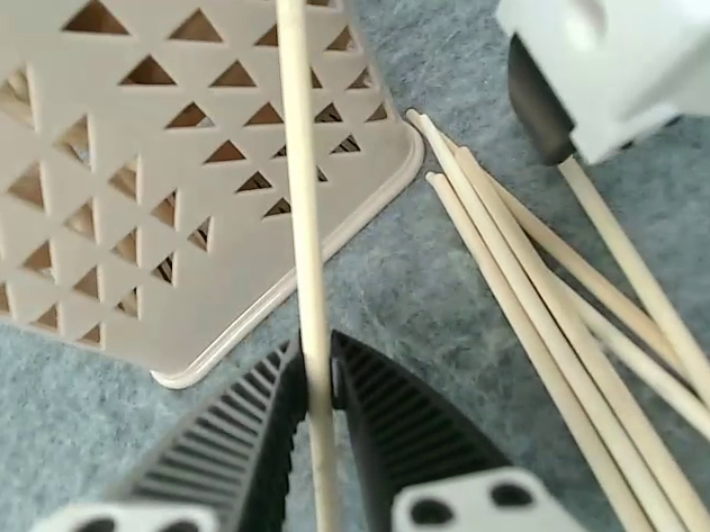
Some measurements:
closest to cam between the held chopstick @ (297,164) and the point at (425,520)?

The point at (425,520).

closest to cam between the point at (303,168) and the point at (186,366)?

The point at (303,168).

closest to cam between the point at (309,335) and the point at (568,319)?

The point at (309,335).

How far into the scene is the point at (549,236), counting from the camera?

6.7 in.

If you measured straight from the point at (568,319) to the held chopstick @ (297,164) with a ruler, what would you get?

3.8 in.

